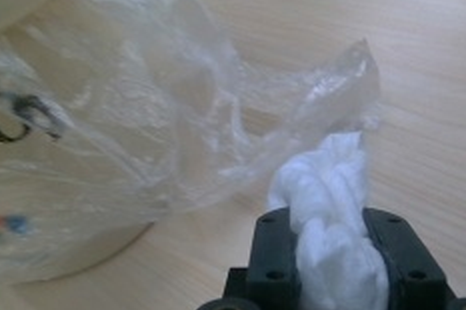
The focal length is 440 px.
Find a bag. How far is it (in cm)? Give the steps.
Position in the image: (115, 129)
Endpoints: (41, 10), (143, 227)
Size in pixels = sqrt((143 - 41)^2 + (227 - 10)^2) = 240 px
True size: about 8.5 cm
Distance = focal length * true size / size in pixels = 440 * 8.5 / 240 = 15.6 cm
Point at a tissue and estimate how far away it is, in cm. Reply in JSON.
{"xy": [337, 269], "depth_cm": 8.1}
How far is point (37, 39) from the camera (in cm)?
15.0
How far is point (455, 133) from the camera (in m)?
0.23
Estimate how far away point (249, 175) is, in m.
0.21
